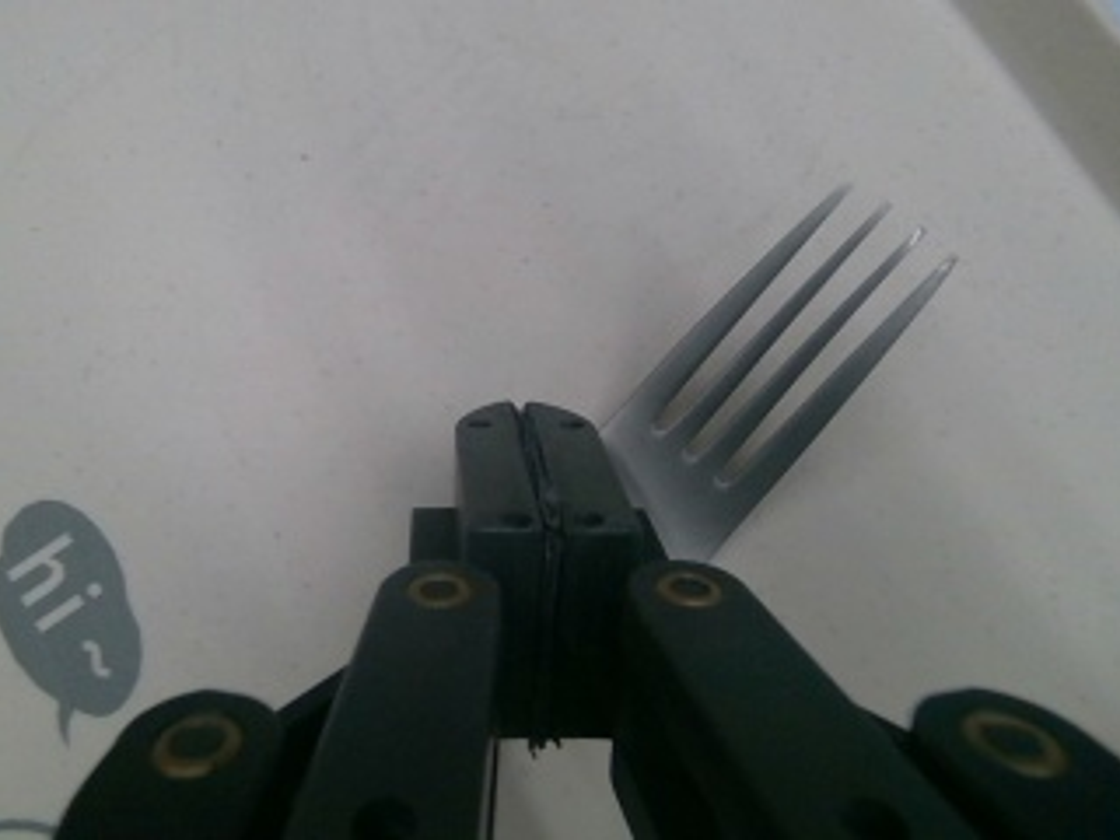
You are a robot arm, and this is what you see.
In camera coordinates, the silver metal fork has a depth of 11 cm.
